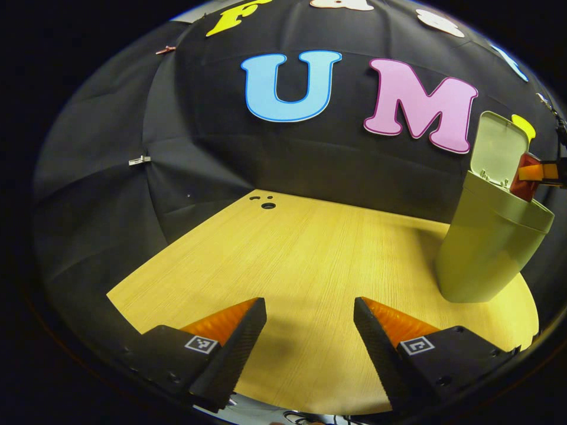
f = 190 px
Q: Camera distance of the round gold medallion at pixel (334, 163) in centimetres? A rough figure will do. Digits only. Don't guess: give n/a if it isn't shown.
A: n/a
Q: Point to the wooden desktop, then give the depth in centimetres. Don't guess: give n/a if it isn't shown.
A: (308, 253), 45 cm
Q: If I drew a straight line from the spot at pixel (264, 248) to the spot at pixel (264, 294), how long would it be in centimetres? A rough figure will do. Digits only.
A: 15
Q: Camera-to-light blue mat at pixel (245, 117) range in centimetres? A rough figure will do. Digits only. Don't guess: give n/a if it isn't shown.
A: n/a
